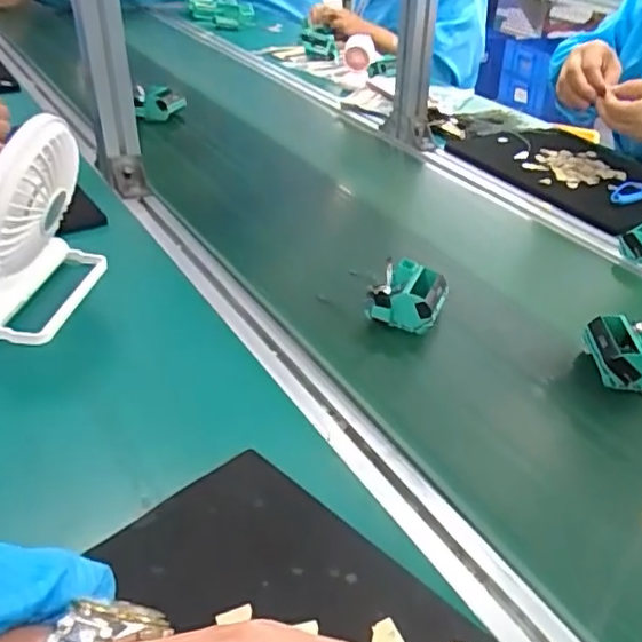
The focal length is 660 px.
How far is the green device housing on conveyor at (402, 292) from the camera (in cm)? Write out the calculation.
Endpoints: (370, 288), (437, 317)
True size ≈ 6.9 cm
Size in the image = √((437 - 370)² + (317 - 288)²) = 73 px
Depth = focal length · true size / size in the image = 660 · 6.9 / 73 = 62.4 cm
